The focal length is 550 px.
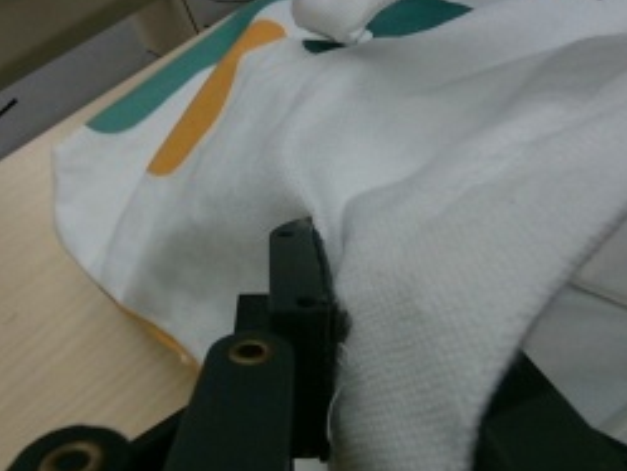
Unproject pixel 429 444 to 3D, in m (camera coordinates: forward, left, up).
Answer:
(0.066, -0.014, -0.025)

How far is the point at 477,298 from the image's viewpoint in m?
0.07

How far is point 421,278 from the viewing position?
0.252 feet

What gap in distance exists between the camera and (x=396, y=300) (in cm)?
7.8

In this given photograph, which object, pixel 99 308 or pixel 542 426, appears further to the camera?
pixel 99 308

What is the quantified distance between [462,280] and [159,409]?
0.21m

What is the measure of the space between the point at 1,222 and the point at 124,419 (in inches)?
8.67

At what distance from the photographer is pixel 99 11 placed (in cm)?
156.0

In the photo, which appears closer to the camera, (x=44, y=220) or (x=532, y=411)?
(x=532, y=411)

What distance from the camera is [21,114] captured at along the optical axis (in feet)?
7.22

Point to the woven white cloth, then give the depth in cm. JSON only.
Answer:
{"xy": [421, 338], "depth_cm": 7.2}

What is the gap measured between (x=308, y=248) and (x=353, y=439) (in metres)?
0.03

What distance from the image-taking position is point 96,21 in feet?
5.15

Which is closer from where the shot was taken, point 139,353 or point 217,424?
point 217,424

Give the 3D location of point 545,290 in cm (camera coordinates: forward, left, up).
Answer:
(6.8, -2.8, -0.7)

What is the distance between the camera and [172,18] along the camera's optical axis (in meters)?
1.83

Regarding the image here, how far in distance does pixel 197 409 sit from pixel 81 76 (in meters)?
2.57

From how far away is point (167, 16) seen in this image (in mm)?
1824
